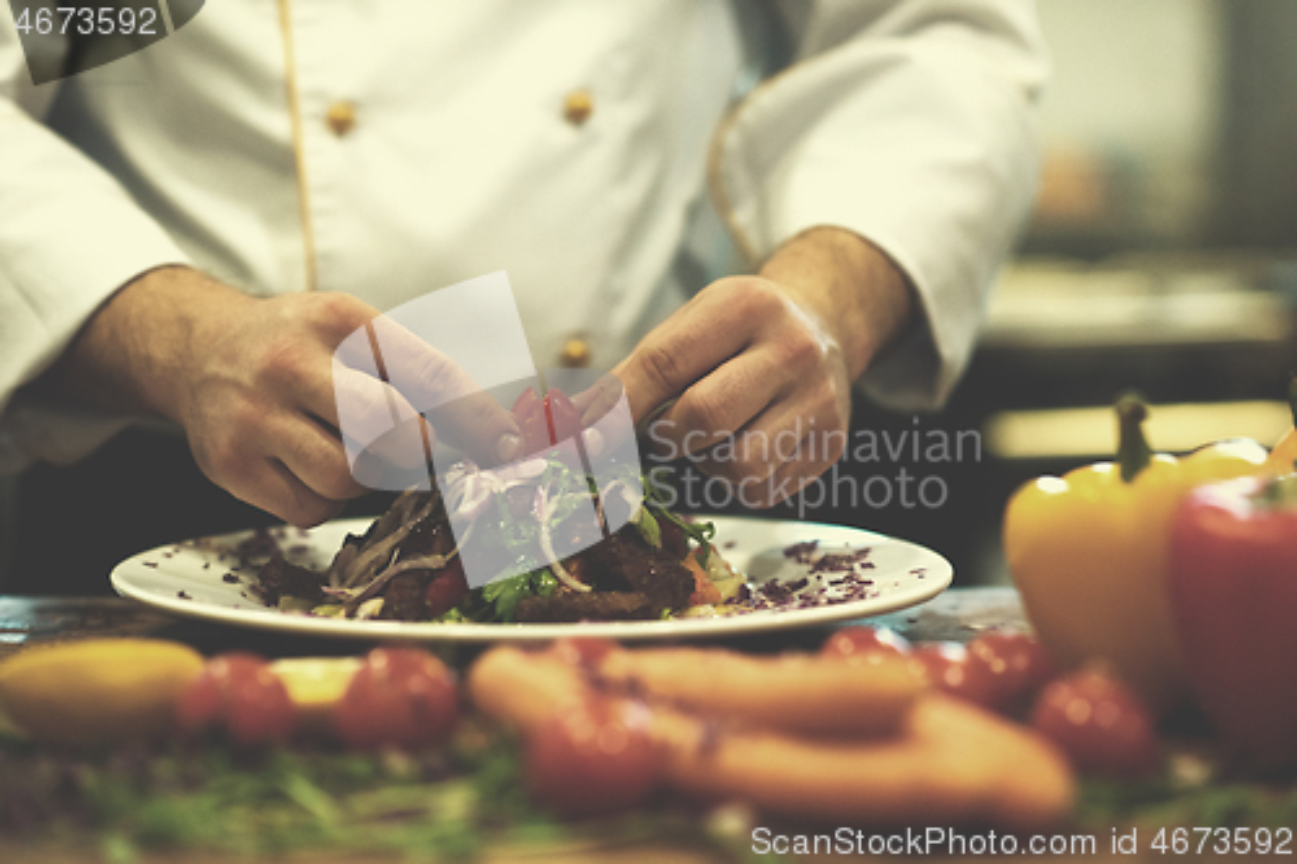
Checking point column 294, row 66 against the cherry tomato near column 1098, row 725, the farther from the camera turns out to be point column 294, row 66.
A straight line from the yellow bell pepper near column 1114, row 553 to the cherry tomato near column 1098, row 725 would be 83 millimeters long.
Measured from the camera, the yellow bell pepper near column 1114, row 553 is 530 millimeters away.
